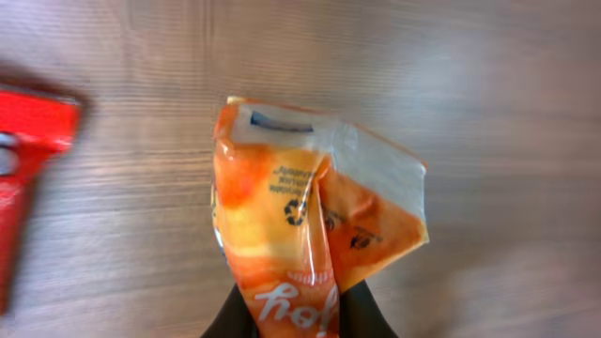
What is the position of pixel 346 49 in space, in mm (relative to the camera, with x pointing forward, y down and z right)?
(181, -72, 27)

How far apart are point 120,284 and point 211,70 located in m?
0.156

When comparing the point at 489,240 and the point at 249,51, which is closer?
the point at 249,51

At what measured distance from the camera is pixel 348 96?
0.639 ft

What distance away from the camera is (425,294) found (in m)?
0.322

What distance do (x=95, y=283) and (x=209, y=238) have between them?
0.257ft

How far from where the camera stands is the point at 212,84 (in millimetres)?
167

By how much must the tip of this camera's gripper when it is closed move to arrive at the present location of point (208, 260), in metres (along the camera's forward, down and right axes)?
(0.123, 0.031, -0.065)

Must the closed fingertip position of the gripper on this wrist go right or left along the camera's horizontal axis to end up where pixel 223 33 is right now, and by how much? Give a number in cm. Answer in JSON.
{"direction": "left", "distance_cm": 3.9}

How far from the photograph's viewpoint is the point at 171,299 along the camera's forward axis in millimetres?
224

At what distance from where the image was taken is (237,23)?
15.7cm

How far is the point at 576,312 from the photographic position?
47.4cm

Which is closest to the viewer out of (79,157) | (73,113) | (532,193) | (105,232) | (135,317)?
(73,113)

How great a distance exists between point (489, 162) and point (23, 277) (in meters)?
0.348

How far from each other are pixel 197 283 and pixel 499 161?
269mm

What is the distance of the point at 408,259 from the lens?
0.941 ft

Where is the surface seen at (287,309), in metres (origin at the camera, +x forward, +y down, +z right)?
(0.062, 0.029, -0.003)

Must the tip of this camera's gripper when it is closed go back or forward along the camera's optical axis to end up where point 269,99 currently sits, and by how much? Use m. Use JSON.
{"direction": "forward", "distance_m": 0.085}

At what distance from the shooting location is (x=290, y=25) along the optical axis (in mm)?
166

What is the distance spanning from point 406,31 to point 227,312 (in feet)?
0.615

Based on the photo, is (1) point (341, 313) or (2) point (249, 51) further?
(2) point (249, 51)

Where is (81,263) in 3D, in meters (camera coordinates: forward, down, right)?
(0.190, 0.059, -0.138)

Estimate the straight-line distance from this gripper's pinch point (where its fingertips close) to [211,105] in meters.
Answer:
0.115

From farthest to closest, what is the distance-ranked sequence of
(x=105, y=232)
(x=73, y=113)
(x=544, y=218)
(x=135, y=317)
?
1. (x=544, y=218)
2. (x=135, y=317)
3. (x=105, y=232)
4. (x=73, y=113)

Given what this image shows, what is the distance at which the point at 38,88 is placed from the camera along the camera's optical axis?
144mm

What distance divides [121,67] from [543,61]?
0.287 meters

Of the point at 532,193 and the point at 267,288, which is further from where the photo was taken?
the point at 532,193
